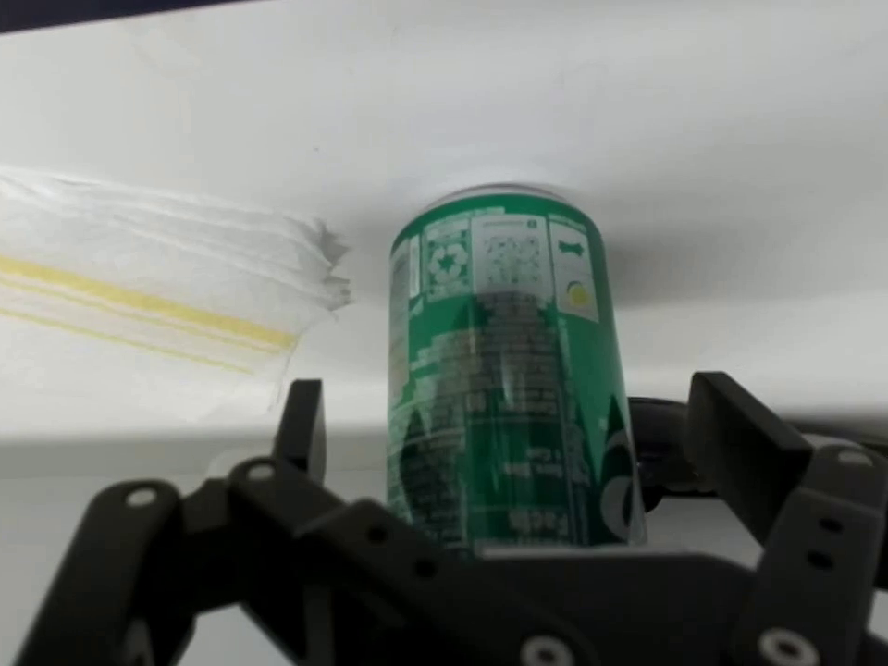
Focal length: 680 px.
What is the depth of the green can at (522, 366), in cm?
16.1
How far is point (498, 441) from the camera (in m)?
0.140
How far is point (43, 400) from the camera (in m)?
0.310
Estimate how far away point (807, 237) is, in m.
0.183
